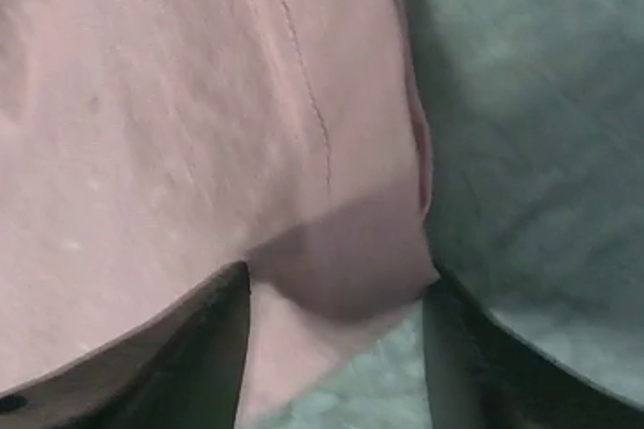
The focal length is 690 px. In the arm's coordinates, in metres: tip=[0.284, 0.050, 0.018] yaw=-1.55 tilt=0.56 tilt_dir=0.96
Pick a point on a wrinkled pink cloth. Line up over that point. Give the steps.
Wrinkled pink cloth: at (95, 53)
Going straight down, the gripper lands at: (338, 276)
Error right in the image ≈ -0.055 m
Error up in the image ≈ 0.043 m
Image right, in the arm's axes = (cos(yaw), sin(yaw)) = (cos(-1.55), sin(-1.55)) = (0.021, -1.000)
Image up, in the arm's axes = (-sin(yaw), cos(yaw)) = (1.000, 0.021)
Move = error right × image right + error up × image up = -0.055 × (0.021, -1.000) + 0.043 × (1.000, 0.021) = (0.042, 0.056) m
New position = tip + move = (0.284, 0.050) + (0.042, 0.056) = (0.326, 0.106) m
Length of the move = √(0.042² + 0.056²) = 0.070 m
Lined up to begin with (within 0.02 m)? 0.070 ≥ 0.02, so no
